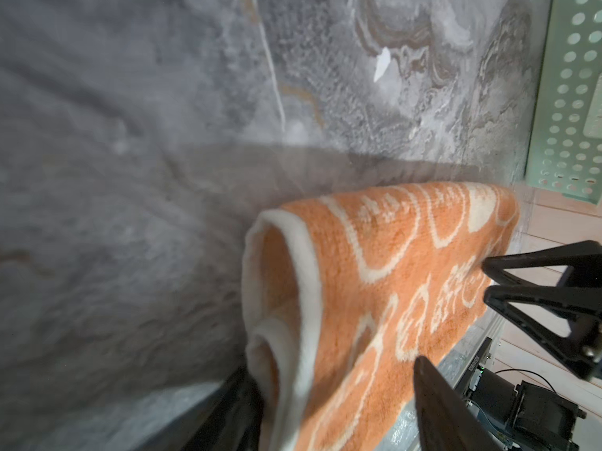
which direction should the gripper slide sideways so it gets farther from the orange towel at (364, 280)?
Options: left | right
left
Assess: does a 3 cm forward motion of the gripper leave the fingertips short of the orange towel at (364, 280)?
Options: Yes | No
No
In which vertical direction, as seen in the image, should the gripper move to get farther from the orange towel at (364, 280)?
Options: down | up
down
